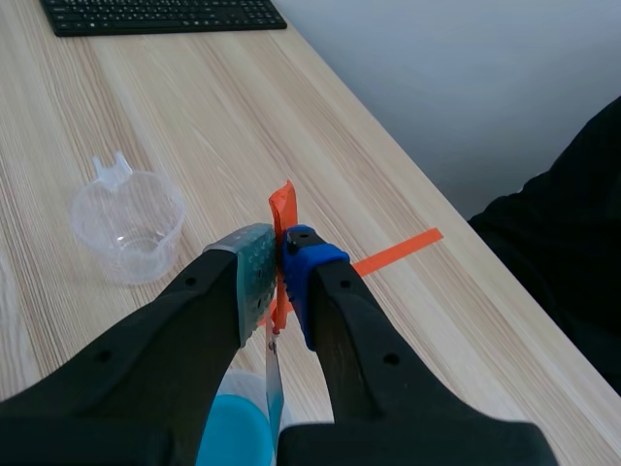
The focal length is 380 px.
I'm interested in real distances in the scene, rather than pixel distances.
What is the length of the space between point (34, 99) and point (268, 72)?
0.35m

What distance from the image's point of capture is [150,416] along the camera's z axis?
6.8 centimetres

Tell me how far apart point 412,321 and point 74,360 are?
437mm

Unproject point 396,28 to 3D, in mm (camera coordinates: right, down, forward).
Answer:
(173, -437, 814)

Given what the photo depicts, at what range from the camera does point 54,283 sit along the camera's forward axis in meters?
0.36

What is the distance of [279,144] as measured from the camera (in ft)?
1.87

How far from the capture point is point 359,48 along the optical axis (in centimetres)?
85.9

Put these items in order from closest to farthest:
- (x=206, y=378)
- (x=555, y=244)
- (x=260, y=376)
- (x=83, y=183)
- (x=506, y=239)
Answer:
(x=206, y=378), (x=260, y=376), (x=83, y=183), (x=555, y=244), (x=506, y=239)

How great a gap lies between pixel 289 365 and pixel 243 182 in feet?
0.81

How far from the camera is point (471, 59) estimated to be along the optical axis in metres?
0.84

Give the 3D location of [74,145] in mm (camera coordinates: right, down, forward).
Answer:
(-298, -106, 462)

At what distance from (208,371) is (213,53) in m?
0.67

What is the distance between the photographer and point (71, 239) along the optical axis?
395 mm

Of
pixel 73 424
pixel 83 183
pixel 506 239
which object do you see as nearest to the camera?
pixel 73 424

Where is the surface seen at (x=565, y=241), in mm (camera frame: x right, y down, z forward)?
(472, 20, 712)

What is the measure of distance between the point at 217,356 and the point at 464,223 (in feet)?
1.84

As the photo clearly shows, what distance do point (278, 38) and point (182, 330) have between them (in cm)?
77.8

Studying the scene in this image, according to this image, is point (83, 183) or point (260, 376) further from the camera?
point (83, 183)

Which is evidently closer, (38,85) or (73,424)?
(73,424)

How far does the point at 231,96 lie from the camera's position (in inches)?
23.59

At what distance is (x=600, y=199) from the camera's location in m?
0.67

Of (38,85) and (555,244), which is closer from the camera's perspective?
(38,85)

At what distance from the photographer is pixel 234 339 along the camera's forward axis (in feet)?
0.34
